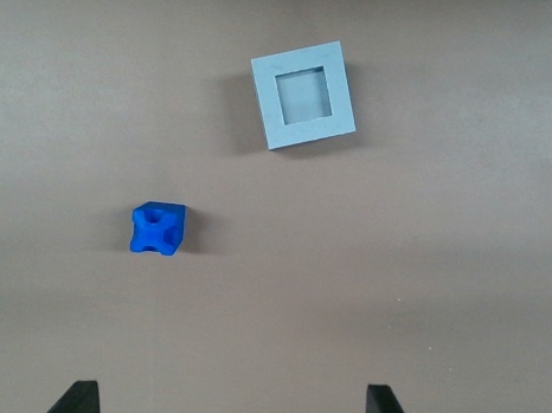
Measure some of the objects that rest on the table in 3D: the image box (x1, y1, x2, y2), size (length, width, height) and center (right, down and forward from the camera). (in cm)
1. blue plastic block: [130, 201, 186, 256]; [4.6, 4.5, 9.3]; [-12.5, 2.1, 50.0] cm

